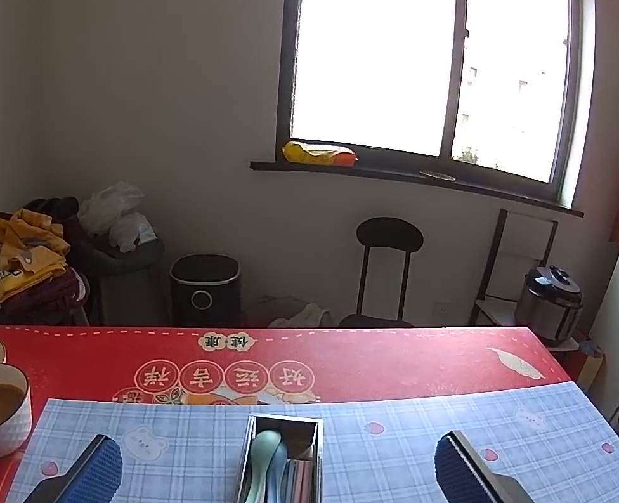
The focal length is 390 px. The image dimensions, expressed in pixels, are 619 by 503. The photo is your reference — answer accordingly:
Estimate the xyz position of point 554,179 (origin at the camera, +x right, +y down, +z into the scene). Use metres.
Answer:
(1.235, -0.417, 1.683)

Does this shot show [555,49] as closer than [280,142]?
No

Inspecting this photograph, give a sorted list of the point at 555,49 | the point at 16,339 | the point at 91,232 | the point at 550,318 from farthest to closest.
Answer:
the point at 555,49, the point at 550,318, the point at 91,232, the point at 16,339

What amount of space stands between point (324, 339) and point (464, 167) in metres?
1.215

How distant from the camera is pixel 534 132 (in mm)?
1622

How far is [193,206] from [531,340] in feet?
3.685

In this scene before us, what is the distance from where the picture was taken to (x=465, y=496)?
8.3cm

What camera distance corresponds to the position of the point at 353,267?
151.1 cm

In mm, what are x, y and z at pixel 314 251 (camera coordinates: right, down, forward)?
(20, 0, 1461)

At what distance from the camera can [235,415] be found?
0.510 metres

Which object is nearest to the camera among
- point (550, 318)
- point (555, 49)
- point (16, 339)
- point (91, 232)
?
point (16, 339)

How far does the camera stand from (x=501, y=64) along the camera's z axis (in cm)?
147.5

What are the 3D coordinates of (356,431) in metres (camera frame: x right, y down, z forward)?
(0.071, 0.250, 0.506)

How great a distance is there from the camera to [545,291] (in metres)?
1.319

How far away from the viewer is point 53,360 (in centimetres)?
55.9

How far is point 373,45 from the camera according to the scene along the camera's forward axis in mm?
1378

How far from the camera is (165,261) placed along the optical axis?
1370 millimetres

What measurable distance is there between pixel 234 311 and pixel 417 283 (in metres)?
0.774

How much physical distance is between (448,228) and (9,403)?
5.032ft

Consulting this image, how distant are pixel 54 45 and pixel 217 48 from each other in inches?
23.23

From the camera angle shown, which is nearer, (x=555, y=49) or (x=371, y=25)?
(x=371, y=25)

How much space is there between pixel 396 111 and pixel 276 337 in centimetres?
114.8

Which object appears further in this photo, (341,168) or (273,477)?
(341,168)
